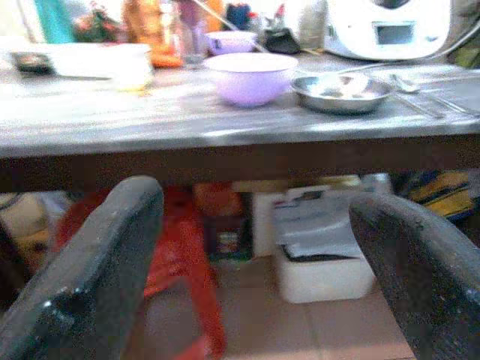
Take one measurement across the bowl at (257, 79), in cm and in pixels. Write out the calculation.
Real span ≈ 12.1 cm
Edge pixels: (212, 79), (292, 79)
Span in pixels = 292 − 212 = 80 px
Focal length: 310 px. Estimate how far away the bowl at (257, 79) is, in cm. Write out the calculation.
Depth = focal length × real span / span in pixels = 310 × 12.1 / 80 = 46.9 cm
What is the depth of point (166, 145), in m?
0.39
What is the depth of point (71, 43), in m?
0.77
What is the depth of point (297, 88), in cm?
47.2
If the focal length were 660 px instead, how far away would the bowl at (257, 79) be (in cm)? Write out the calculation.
Depth = focal length × real span / span in pixels = 660 × 12.1 / 80 = 99.8 cm
